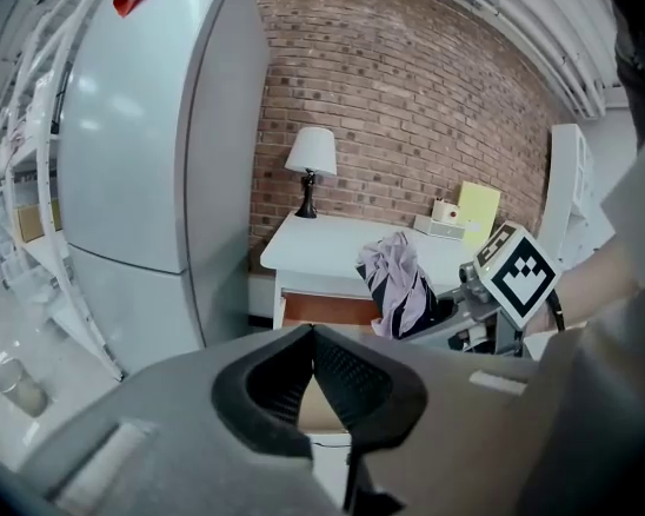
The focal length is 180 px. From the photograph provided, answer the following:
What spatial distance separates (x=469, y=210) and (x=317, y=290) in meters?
0.990

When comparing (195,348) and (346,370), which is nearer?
(346,370)

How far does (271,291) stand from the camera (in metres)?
0.961

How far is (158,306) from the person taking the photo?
0.315 metres

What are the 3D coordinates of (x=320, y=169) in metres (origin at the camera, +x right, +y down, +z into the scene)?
(-0.004, -0.316, 0.583)

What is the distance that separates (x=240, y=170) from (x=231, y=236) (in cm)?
24.5

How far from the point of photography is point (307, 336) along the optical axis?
101mm

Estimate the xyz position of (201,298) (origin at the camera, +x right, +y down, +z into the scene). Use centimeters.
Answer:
(-31.3, 11.2, 40.6)

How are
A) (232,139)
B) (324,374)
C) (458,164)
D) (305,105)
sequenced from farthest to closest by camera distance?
(458,164) → (305,105) → (232,139) → (324,374)

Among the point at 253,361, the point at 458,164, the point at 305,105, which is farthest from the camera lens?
the point at 458,164

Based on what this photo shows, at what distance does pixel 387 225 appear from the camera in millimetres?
865

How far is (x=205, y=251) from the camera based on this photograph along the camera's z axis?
40.6cm

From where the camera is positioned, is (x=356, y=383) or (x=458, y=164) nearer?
(x=356, y=383)

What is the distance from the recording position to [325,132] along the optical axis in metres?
0.566

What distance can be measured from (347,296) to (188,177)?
43.7 cm

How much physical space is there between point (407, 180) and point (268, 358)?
981mm

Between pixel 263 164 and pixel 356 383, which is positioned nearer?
pixel 356 383

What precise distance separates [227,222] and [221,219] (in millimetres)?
48

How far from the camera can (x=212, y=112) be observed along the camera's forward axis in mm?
285

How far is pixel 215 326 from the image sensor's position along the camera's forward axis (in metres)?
0.509

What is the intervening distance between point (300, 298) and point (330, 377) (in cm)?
33.8

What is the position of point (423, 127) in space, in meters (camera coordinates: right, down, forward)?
(0.533, -0.658, 0.713)

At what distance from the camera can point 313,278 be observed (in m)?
0.375
